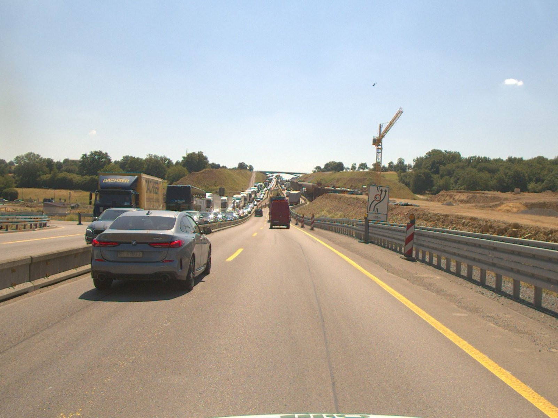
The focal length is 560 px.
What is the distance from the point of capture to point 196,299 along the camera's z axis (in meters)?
9.36

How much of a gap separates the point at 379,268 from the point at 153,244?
7955 mm

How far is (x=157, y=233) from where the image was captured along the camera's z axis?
8972 millimetres

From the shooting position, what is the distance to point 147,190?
121ft

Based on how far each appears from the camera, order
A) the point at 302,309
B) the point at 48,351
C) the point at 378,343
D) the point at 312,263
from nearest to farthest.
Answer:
the point at 48,351 < the point at 378,343 < the point at 302,309 < the point at 312,263

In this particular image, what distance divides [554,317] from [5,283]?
8.60 meters

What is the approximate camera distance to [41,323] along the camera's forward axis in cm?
739

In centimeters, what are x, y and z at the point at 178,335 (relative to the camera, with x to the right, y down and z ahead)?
(-119, 144, 674)

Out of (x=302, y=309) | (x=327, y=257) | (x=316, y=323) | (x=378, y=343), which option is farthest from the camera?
(x=327, y=257)

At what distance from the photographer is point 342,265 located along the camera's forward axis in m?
15.8

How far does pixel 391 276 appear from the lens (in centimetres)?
1342

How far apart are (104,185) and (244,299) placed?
2644 centimetres

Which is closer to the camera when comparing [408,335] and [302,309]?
[408,335]

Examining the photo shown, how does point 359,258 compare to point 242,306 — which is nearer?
point 242,306

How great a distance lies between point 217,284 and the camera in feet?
37.3

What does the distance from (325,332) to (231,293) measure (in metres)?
3.49

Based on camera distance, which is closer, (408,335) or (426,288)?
(408,335)

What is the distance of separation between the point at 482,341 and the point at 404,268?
8725 millimetres

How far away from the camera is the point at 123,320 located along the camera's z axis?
24.9ft

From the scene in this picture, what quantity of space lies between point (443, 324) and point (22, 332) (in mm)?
5382

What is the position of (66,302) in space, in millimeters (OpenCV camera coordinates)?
(-3353, 1405, 8997)

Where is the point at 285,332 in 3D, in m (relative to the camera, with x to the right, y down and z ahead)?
(0.09, 1.47, 7.02)

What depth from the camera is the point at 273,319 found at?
7839mm
